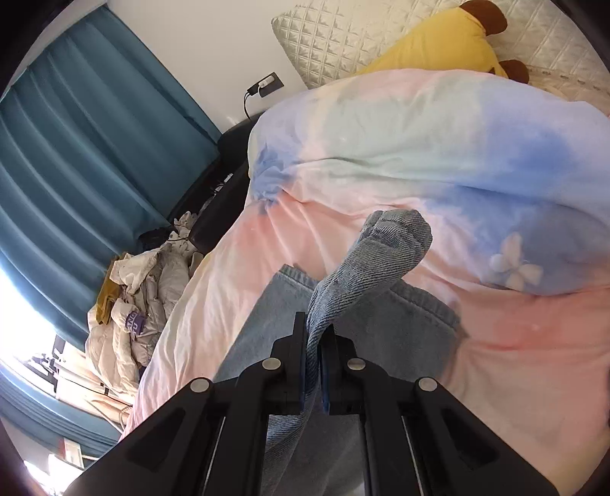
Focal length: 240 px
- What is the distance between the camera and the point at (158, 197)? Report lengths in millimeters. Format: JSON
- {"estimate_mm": 1182}
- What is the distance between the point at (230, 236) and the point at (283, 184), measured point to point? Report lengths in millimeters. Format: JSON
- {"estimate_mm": 182}
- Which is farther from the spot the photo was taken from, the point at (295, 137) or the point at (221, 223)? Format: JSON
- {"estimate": "point at (221, 223)"}
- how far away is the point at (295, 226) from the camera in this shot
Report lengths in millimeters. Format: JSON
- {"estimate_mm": 447}
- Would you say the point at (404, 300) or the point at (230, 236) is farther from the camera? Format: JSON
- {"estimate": "point at (230, 236)"}
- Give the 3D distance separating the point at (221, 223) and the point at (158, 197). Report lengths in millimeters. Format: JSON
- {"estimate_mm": 737}
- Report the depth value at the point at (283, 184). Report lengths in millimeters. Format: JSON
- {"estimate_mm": 524}
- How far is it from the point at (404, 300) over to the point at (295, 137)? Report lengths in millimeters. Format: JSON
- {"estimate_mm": 379}
